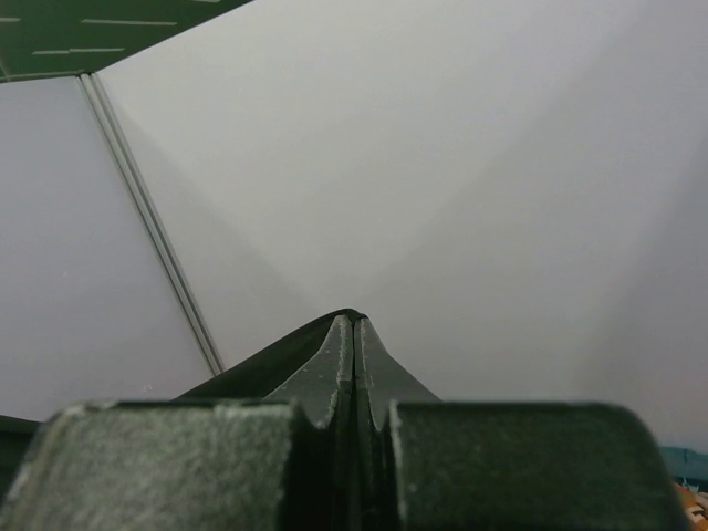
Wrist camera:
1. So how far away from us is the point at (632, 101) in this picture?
55.2 centimetres
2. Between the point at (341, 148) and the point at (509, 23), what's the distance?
31.2 centimetres
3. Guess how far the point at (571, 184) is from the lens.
62.3 centimetres
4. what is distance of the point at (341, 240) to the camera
82.5 centimetres
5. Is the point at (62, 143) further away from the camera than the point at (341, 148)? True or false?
true
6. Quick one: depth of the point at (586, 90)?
56.7 centimetres
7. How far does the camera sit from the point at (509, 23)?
57.1 centimetres
